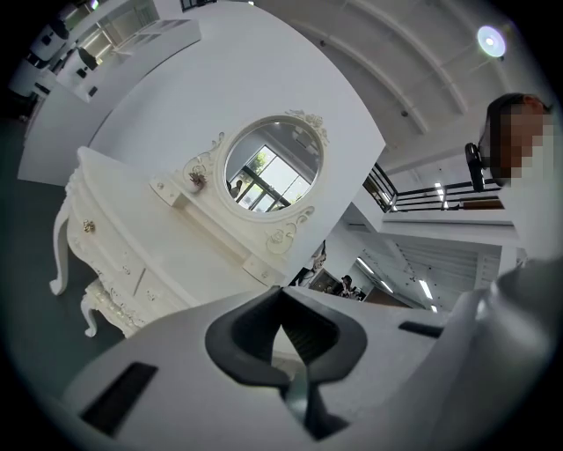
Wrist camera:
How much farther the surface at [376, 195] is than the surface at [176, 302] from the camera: 2.7 m.
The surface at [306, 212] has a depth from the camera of 0.7 m.
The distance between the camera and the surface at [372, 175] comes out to 2.8 m.
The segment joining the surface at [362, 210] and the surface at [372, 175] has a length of 1.1 m.
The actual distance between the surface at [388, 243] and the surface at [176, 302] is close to 3.9 m.
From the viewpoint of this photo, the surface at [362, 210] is 2.5 m away.
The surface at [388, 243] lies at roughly 2.8 m from the camera.
